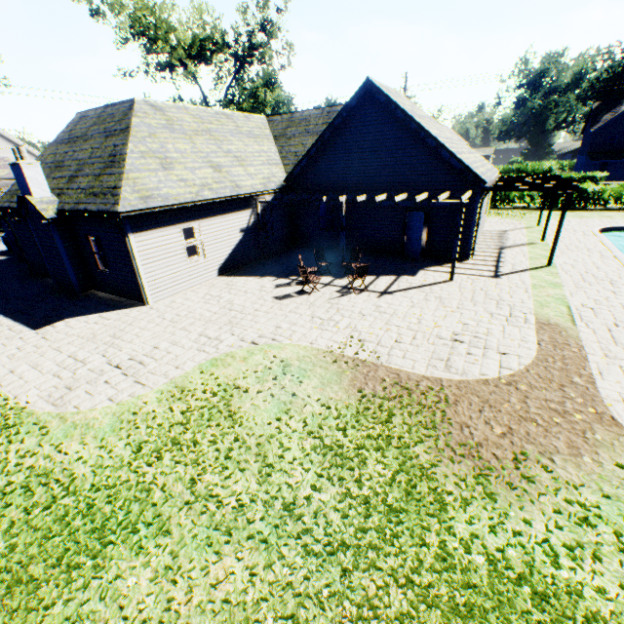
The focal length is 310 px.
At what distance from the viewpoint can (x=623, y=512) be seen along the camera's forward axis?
4.28 metres

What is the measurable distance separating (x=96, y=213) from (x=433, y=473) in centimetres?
1281

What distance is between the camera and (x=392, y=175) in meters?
15.1

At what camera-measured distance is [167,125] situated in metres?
15.0

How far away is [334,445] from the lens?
5547mm

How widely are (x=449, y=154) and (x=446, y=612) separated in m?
14.6

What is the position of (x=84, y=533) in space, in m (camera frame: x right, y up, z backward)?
(-3.17, -3.09, -4.34)

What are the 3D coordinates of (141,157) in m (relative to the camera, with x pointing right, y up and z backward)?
(-6.81, 6.19, -12.49)

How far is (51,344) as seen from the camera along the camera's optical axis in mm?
9492

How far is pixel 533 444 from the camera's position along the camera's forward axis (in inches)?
211

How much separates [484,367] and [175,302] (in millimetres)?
10549

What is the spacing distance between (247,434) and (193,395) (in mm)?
1835

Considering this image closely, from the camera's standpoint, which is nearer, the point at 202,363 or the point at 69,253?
the point at 202,363

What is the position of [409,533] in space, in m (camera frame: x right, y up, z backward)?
(1.30, -2.95, -4.14)

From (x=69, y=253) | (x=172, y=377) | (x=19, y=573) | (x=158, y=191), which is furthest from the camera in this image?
(x=69, y=253)

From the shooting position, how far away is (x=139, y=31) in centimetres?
3122

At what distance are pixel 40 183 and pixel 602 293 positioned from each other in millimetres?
20981

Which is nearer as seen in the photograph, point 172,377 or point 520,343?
point 172,377

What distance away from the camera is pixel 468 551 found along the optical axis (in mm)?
3914

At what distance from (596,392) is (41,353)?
1393 centimetres

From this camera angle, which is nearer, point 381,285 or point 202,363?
point 202,363

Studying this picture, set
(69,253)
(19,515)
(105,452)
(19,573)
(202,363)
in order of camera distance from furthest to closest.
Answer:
(69,253), (202,363), (105,452), (19,515), (19,573)

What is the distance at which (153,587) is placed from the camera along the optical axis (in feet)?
12.4
